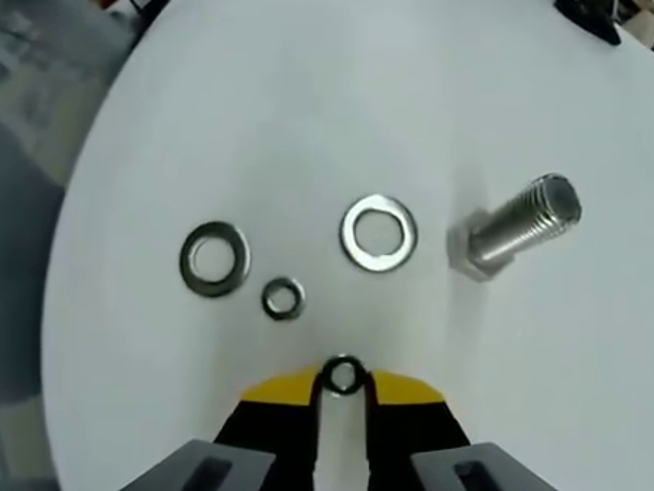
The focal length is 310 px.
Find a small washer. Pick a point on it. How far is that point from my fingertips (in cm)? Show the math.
Where the fingertips would meet: pixel (342, 379), depth: about 12.5 cm
Small washer: pixel (282, 283), depth: about 13.1 cm
Ahead = object depth - fingertip depth = 13.1 - 12.5 = 0.6 cm
Right of the fingertips: about -2.6 cm
Down from the fingertips: about -4.2 cm
Straight-line distance = sqrt(ahead^2 + right^2 + down^2) = sqrt(0.6^2 + (-2.6)^2 + (-4.2)^2) = 5.0 cm
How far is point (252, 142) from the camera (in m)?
0.15
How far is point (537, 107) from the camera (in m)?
0.16
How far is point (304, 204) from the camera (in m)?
0.14
